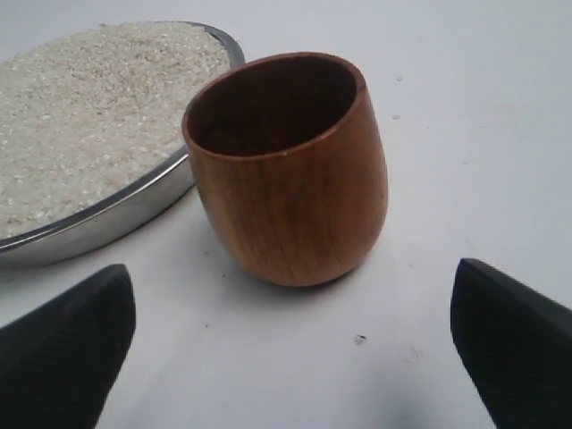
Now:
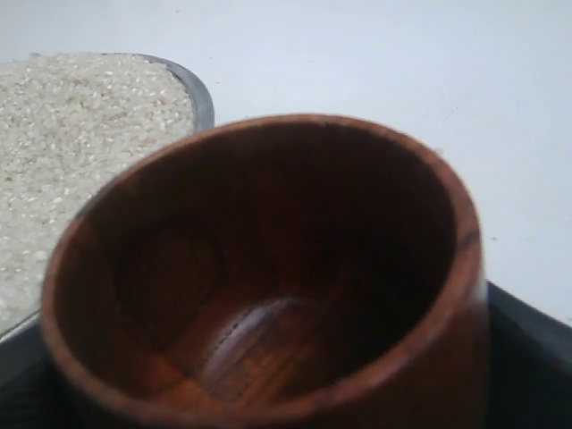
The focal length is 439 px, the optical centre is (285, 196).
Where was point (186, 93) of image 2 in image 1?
[222, 46]
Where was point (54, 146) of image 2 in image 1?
[129, 89]
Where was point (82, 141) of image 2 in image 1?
[149, 85]
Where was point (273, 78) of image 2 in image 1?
[283, 36]
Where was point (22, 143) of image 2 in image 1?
[106, 88]
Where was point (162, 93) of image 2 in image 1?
[205, 47]
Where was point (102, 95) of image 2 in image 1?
[161, 51]
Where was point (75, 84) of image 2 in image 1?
[140, 44]
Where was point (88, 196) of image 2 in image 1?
[161, 119]
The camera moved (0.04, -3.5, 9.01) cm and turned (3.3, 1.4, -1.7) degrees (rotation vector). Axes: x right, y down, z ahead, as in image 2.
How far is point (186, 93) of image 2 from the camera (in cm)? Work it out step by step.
Match in image 1: (222, 46)
Lens distortion: small
Corrected for the turn = (222, 46) rotated by (-3.3, -1.4, 1.7) degrees = (216, 71)
Disparity in x = 216 - 186 = 30 px
Pixels from centre = 216 - 285 = -69 px
Depth = (focal length × move right - pixels from centre × move ahead) / disparity = (439 × 0.04 - (-69) × 9.01) / 30 = (17.56 - (-621.69)) / 30 = 639.25 / 30 = 21.3 cm
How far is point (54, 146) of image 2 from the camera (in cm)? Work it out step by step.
Match in image 1: (129, 89)
Lens distortion: small
Corrected for the turn = (129, 89) rotated by (-3.3, -1.4, 1.7) degrees = (122, 110)
Disparity in x = 122 - 54 = 68 px
Pixels from centre = 122 - 285 = -163 px
Depth = (focal length × move right - pixels from centre × move ahead) / disparity = (439 × 0.04 - (-163) × 9.01) / 68 = (17.56 - (-1468.63)) / 68 = 1486.19 / 68 = 21.9 cm
